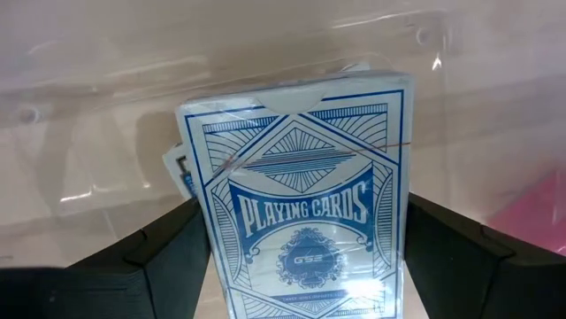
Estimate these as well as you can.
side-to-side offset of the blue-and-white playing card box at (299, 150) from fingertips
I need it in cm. 0.5 centimetres left.
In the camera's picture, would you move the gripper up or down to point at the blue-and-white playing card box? Go up to aim at the blue-and-white playing card box.
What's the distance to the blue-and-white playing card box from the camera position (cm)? Somewhere near 8.3 centimetres.
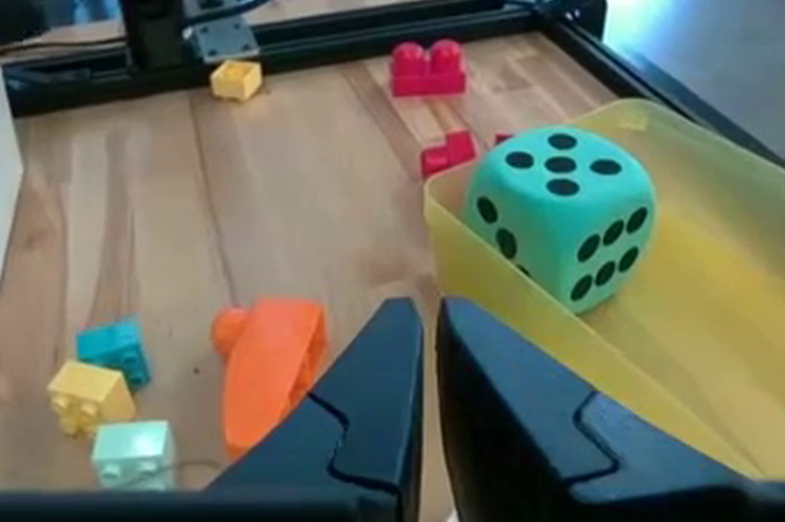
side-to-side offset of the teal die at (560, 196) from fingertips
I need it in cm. 8.7 centimetres right.
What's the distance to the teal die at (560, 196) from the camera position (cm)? Somewhere near 38.8 centimetres.
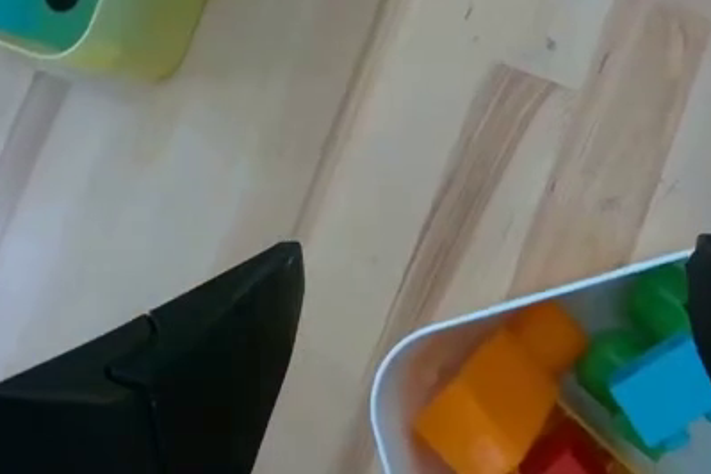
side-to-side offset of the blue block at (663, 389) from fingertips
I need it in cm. 5.7 centimetres right.
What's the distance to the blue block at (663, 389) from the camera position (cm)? Somewhere near 17.0 centimetres.
